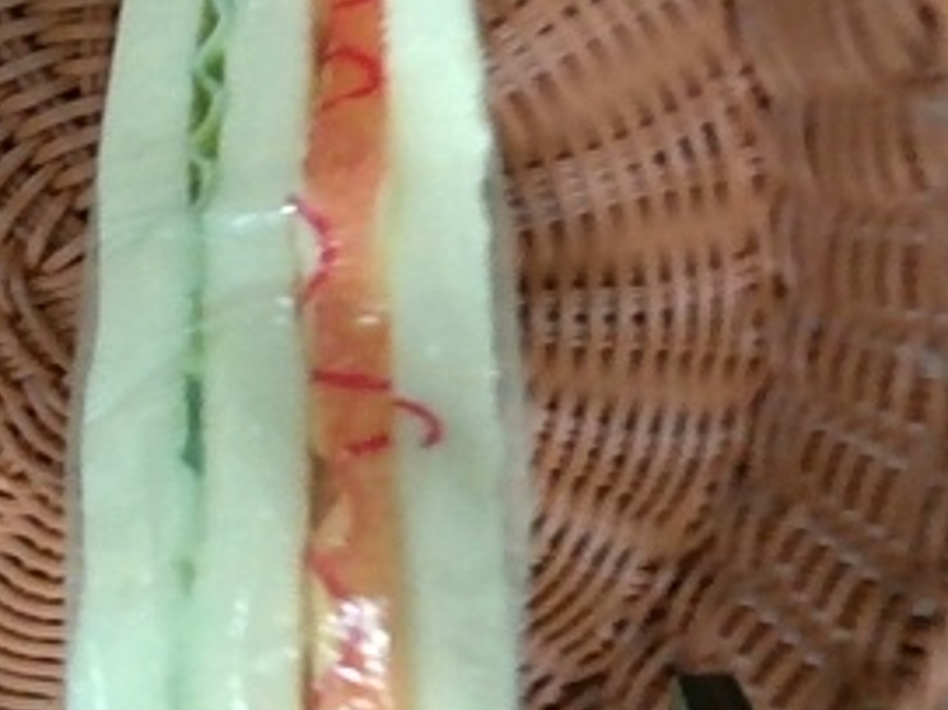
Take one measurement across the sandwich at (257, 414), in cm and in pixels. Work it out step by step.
Physical size ≈ 5.3 cm
Opposite edges: (75, 414), (522, 414)
Size in the image = 522 - 75 = 447 px
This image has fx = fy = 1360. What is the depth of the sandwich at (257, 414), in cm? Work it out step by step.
Depth = focal length * physical size / size in the image = 1360 * 5.3 / 447 = 16.1 cm
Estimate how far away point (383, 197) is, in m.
0.17
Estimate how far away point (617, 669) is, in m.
0.26
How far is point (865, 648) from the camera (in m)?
0.22
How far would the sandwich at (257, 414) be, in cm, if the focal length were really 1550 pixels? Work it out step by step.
Depth = focal length * physical size / size in the image = 1550 * 5.3 / 447 = 18.4 cm
